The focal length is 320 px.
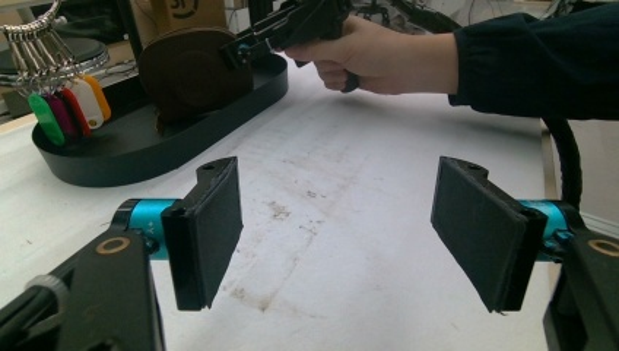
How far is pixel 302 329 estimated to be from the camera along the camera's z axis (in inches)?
6.60

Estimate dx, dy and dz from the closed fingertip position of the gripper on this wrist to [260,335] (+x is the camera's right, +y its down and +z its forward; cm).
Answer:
(-3.5, 7.7, 5.2)

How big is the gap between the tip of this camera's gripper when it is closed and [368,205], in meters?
0.135

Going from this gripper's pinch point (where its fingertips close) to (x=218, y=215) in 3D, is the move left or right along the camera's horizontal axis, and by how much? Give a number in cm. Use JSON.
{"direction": "left", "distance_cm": 3.4}

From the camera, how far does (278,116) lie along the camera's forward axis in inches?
14.18

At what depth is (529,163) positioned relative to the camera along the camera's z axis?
11.20 inches

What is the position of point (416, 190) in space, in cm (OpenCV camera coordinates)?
(8.7, 1.2, 25.6)

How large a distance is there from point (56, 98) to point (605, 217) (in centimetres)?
149.7

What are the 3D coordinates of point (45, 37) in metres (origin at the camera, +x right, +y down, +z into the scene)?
(-0.223, -0.117, 0.266)

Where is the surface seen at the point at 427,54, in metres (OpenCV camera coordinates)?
(0.119, -0.122, 0.320)

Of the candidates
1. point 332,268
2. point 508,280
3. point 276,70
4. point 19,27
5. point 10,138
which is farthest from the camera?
point 276,70

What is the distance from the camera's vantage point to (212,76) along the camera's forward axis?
33.1 cm

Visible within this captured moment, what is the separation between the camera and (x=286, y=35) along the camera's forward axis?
0.299 m

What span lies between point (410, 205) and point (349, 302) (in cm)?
9.7

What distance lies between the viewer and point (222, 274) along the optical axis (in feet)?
0.287

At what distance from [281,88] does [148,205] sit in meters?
0.326

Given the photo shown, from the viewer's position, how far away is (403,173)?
10.76 inches

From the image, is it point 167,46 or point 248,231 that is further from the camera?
point 167,46

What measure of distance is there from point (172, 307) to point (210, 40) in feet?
0.820

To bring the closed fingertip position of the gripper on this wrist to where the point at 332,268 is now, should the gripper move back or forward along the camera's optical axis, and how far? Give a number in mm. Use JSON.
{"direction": "forward", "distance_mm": 85}

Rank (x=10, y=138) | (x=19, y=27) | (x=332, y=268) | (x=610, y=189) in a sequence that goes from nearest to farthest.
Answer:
(x=332, y=268) < (x=19, y=27) < (x=10, y=138) < (x=610, y=189)

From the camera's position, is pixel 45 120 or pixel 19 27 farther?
pixel 45 120

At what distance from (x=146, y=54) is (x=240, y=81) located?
0.302 ft

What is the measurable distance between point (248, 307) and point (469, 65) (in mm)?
302

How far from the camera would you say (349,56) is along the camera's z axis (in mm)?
323

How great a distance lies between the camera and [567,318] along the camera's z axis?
69 mm

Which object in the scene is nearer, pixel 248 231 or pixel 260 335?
pixel 260 335
